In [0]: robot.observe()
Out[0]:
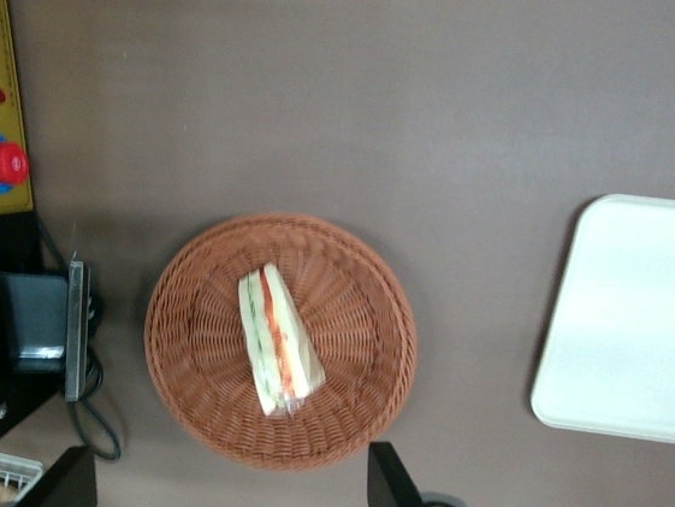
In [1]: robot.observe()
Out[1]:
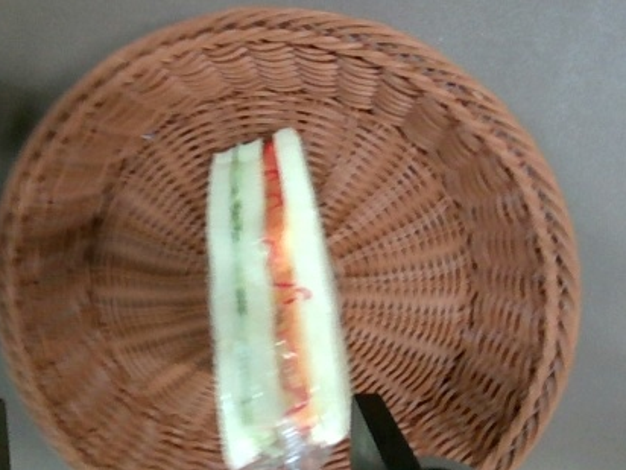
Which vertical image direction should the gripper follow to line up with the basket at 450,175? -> Up
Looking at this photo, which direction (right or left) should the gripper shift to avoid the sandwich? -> Left
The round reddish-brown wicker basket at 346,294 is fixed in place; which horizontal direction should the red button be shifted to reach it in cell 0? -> Right
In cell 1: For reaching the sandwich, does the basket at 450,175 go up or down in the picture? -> Down
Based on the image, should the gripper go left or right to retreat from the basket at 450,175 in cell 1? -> Left
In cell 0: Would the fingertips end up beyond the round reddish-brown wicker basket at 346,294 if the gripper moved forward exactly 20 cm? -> No
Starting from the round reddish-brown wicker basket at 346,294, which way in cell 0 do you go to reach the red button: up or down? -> Up
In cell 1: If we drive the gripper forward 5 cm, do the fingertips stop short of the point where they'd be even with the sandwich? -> Yes
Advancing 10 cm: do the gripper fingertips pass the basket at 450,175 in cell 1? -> No
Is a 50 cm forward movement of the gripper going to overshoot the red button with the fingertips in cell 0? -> Yes
